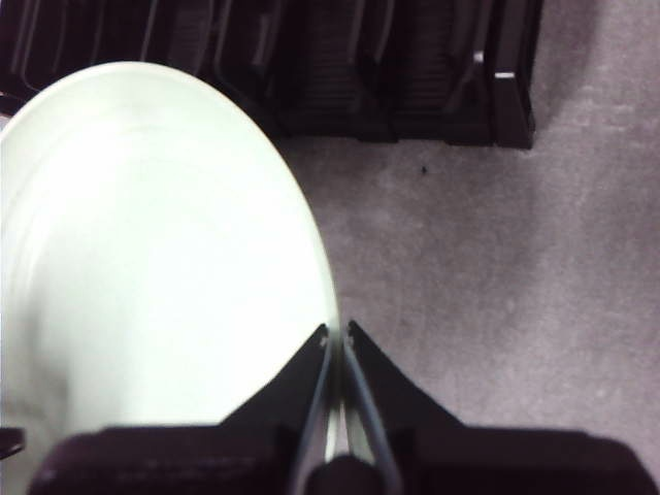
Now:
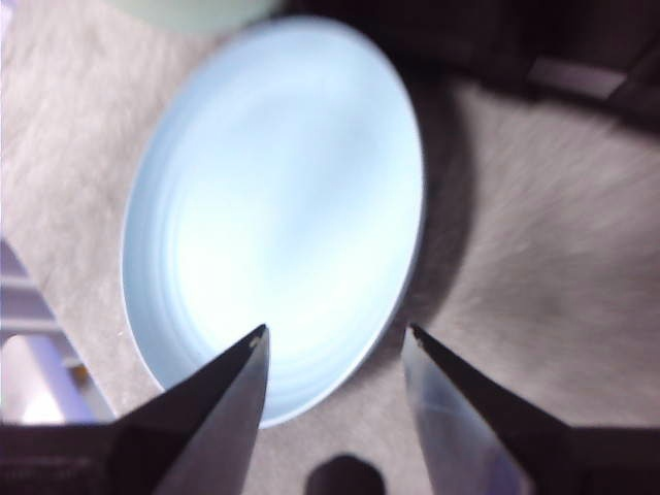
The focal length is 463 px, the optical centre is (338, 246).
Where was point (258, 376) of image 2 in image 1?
on the gripper
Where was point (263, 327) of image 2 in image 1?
on the gripper
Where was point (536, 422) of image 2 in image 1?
on the gripper
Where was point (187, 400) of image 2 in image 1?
on the gripper
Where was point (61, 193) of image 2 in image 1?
out of view
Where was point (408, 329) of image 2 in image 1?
on the gripper
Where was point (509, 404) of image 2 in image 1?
on the gripper
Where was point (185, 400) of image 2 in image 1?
on the gripper
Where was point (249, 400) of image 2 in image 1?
on the gripper
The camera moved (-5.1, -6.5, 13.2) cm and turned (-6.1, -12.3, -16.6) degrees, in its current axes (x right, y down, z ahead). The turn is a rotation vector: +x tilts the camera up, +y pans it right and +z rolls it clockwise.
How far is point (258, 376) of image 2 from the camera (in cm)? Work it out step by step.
Match in image 1: it moves with the camera, so can't triangulate
Estimated depth: about 11.3 cm
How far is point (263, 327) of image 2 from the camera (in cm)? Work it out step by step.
Match in image 1: it moves with the camera, so can't triangulate
Estimated depth: about 13.1 cm
